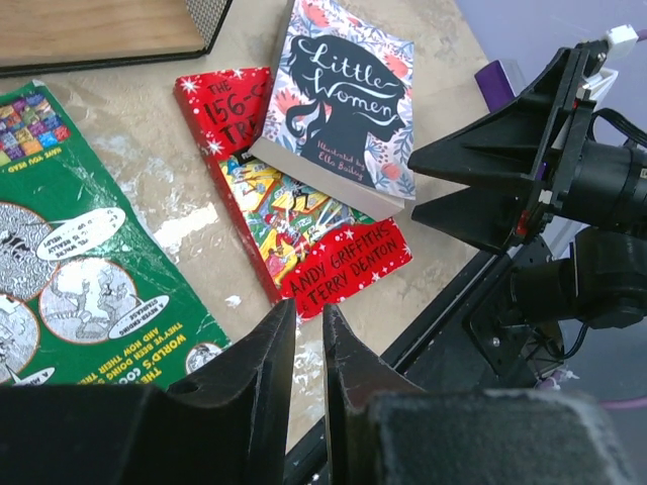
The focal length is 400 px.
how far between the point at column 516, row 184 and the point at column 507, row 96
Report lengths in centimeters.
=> 34.6 centimeters
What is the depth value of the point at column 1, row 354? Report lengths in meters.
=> 0.184 meters
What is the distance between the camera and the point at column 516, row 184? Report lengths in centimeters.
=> 23.3 centimeters
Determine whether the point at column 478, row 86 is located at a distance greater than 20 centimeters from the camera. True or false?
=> true
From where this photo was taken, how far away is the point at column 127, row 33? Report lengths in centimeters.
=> 27.1 centimeters
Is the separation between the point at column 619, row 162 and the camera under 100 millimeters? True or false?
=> false
